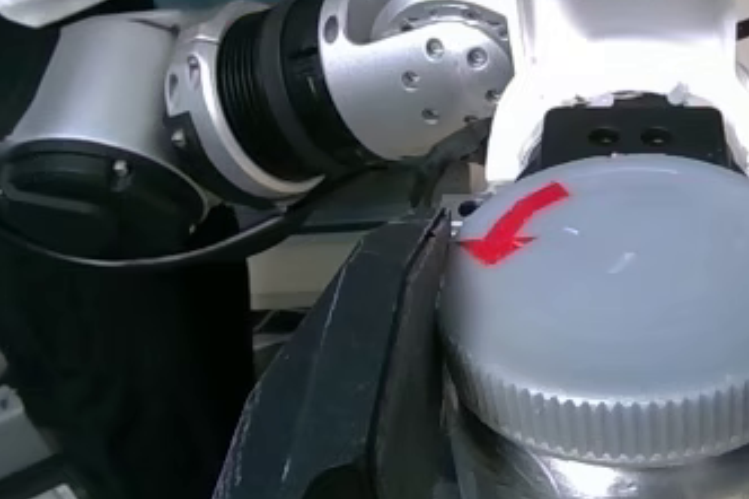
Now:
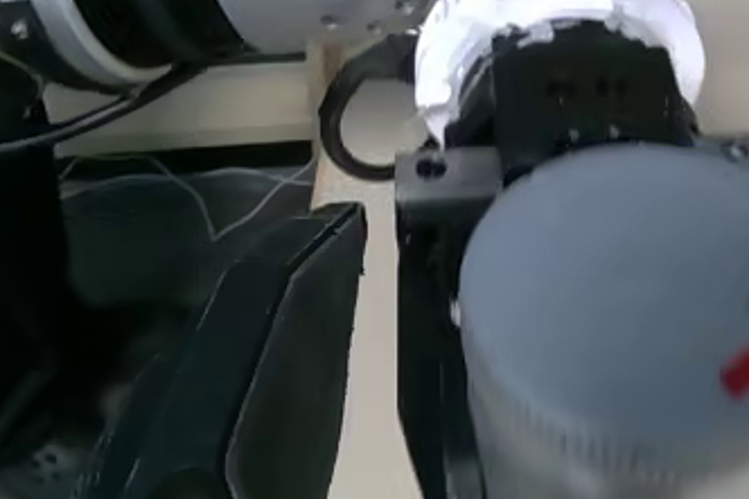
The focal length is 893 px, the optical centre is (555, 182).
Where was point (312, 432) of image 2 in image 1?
on the gripper
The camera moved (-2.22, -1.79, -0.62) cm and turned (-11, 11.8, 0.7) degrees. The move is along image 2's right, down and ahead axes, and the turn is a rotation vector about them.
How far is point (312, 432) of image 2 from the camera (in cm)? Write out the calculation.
Same point in image 1: it moves with the camera, so can't triangulate
Depth ≈ 10.2 cm
